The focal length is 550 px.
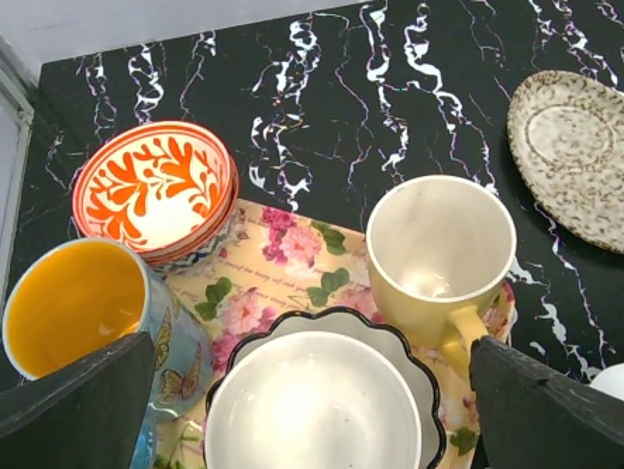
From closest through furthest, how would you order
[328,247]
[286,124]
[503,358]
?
[503,358]
[328,247]
[286,124]

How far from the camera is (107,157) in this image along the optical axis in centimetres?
41.5

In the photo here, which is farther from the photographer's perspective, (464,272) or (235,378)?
(464,272)

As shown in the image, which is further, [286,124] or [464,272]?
[286,124]

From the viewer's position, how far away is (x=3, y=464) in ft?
0.25

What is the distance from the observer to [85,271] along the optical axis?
326 millimetres

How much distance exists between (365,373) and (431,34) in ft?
1.17

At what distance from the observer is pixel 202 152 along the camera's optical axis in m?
0.42

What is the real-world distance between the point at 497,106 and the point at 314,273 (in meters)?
0.22

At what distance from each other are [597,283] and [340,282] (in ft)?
0.60

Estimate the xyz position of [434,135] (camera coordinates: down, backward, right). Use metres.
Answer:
(-0.082, -0.469, 0.103)

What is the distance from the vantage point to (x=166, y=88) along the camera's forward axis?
0.54 metres

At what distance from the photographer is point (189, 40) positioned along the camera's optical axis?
573 mm

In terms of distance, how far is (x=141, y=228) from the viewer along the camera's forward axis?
420 mm

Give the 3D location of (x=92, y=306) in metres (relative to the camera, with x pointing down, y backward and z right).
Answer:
(0.046, -0.348, -0.140)

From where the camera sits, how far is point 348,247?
0.42 metres

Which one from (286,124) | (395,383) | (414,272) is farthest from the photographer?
(286,124)

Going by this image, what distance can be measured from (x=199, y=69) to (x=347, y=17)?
0.15 metres

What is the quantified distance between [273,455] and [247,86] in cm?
34.3

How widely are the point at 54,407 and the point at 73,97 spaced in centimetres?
52.6

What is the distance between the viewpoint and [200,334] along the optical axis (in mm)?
366

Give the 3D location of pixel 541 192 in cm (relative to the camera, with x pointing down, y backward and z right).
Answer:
(-3.2, -41.4, 17.3)

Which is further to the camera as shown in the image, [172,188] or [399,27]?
[399,27]
